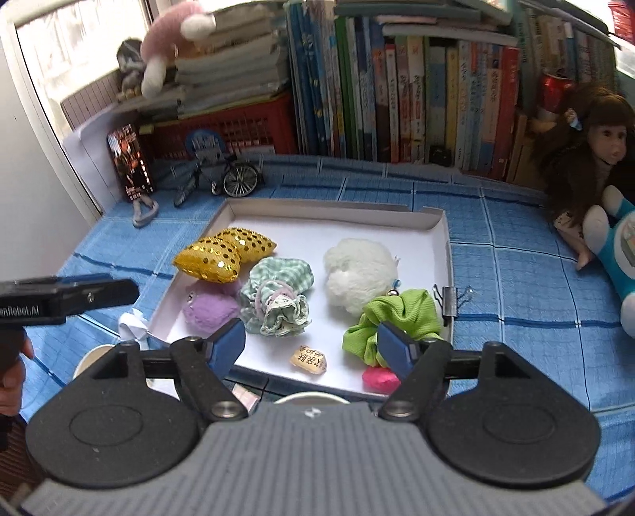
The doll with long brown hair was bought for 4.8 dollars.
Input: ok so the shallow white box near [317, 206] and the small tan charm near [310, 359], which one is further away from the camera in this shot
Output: the shallow white box
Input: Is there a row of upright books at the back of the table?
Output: Yes, there is.
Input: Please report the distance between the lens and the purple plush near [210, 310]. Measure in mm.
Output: 282mm
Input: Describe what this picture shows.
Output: A black gripper faces a shallow white tray of colourful soft items on a blue checked cloth, with books, a doll and toys around it.
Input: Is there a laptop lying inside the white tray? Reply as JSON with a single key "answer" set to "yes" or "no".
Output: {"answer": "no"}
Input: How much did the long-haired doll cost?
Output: The doll cost 4.8 dollars.
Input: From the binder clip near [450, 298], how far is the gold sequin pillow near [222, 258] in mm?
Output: 228mm
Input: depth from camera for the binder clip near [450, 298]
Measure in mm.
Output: 254mm
